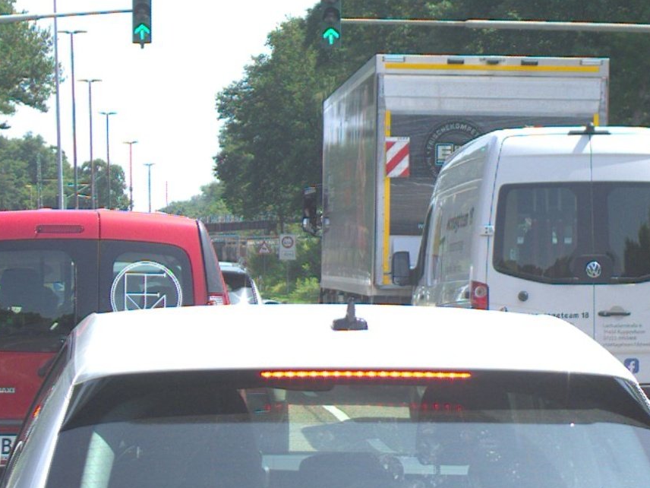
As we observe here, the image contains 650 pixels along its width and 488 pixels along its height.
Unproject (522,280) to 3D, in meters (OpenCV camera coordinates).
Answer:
(1.58, 0.29, 20.88)

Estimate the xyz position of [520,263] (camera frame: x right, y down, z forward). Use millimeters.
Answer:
(1579, 155, 21136)

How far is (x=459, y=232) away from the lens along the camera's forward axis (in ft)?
79.5

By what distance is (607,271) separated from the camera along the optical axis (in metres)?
20.6

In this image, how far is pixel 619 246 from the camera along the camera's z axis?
20.9m

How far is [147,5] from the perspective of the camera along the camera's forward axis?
4765cm

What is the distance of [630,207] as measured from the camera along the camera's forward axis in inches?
952

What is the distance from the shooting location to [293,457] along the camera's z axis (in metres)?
4.91

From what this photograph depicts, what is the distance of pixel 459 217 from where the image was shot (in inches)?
952

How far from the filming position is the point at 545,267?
24276 millimetres

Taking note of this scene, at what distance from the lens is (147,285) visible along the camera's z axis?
498 inches

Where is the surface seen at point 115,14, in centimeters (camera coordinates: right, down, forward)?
(-383, -418, 4759)
